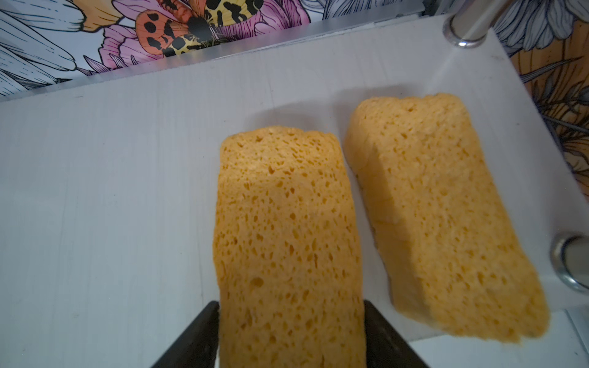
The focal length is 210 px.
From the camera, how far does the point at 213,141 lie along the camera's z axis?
0.144 m

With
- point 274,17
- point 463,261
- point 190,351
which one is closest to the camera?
point 190,351

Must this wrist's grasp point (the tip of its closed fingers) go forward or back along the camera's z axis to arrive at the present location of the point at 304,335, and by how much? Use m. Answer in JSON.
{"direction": "back", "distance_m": 0.020}

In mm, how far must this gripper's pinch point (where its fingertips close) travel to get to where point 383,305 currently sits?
58

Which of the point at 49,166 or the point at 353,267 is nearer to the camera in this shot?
the point at 353,267

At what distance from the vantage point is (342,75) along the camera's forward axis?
0.153 meters

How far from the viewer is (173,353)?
65 mm

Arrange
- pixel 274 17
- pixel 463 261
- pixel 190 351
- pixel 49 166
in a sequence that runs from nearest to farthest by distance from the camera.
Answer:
pixel 190 351, pixel 463 261, pixel 49 166, pixel 274 17

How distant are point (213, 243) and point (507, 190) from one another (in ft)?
0.570

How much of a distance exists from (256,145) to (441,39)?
0.550 ft

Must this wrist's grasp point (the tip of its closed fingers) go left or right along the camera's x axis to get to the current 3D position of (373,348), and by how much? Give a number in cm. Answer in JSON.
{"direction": "right", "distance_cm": 3.1}

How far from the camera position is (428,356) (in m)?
0.111

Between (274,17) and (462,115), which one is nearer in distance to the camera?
(462,115)

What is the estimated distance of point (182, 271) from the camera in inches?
4.85

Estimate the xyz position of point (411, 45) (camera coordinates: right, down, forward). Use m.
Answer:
(0.093, -0.106, 0.157)

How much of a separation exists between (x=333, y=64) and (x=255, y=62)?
0.060 metres

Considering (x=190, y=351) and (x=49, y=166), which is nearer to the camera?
(x=190, y=351)

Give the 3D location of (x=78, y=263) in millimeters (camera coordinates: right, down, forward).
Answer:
(-130, 39, 127)

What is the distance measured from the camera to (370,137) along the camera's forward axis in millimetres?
105

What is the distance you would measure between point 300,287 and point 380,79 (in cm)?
14.7

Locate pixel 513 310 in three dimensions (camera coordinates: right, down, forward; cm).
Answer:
(9.2, 4.4, 8.4)

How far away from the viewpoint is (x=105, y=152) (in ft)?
0.477

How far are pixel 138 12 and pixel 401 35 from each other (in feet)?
0.870

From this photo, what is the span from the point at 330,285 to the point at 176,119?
146mm

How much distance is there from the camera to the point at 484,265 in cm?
8.9

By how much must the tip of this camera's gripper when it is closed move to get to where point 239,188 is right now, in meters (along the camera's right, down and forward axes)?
(-0.023, -0.053, 0.005)

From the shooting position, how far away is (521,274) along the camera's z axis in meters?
0.086
